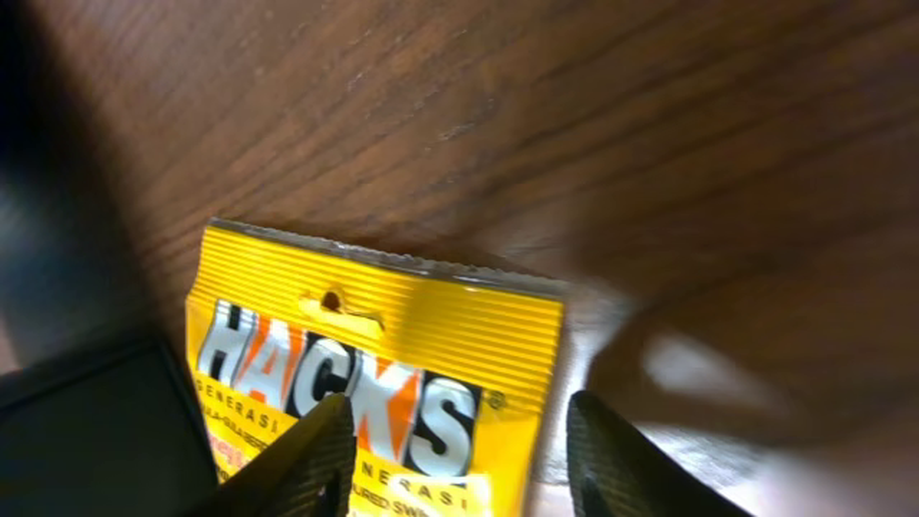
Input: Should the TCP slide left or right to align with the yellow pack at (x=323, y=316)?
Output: left
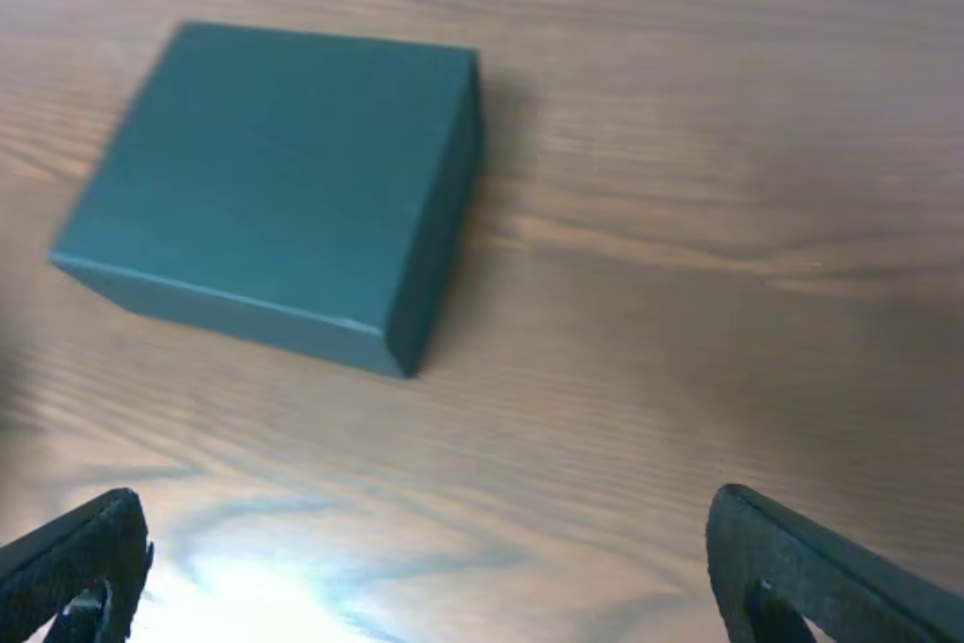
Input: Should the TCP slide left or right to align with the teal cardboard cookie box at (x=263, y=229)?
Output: left
